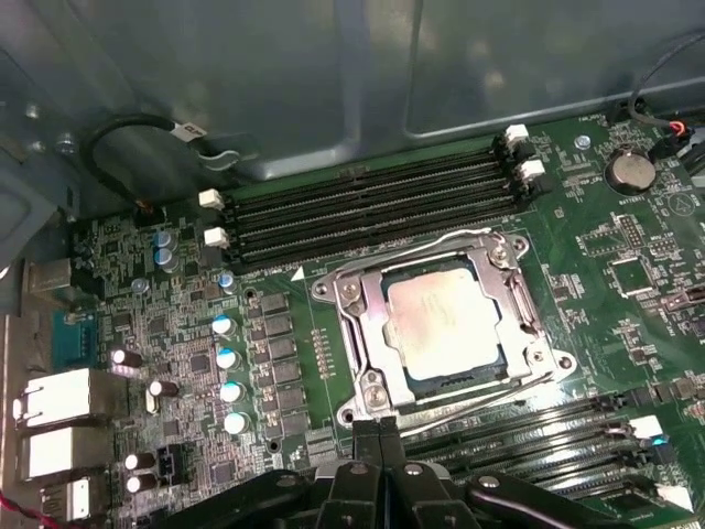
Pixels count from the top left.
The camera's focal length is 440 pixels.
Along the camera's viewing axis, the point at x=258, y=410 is 182 mm out.
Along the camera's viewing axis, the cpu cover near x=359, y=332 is 187 mm out.
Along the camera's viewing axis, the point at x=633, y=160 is 211 mm out.
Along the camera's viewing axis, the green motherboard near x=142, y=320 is 196 mm out.
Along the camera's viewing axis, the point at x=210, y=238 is 189 mm out.
